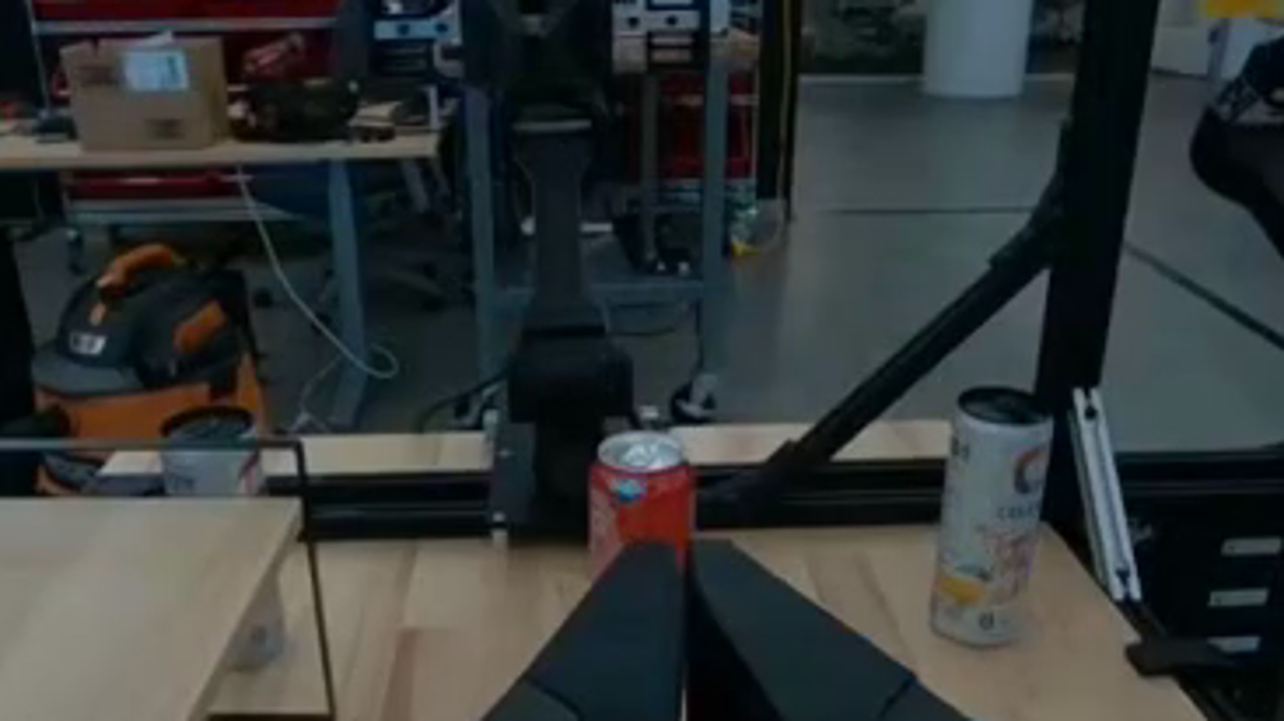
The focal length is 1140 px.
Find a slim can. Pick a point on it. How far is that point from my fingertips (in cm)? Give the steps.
Where the fingertips would meet: pixel (703, 605), depth: about 11.0 cm
Slim can: pixel (998, 432), depth: about 65.5 cm
Forward = object depth - fingertip depth = 65.5 - 11.0 = 54.5 cm
Right of the fingertips: about 22.2 cm
Down from the fingertips: about -0.5 cm
Distance = sqrt(forward^2 + right^2 + down^2) = sqrt(54.5^2 + 22.2^2 + (-0.5)^2) = 58.9 cm
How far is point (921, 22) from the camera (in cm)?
566.5
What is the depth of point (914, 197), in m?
4.874
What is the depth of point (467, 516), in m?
0.853
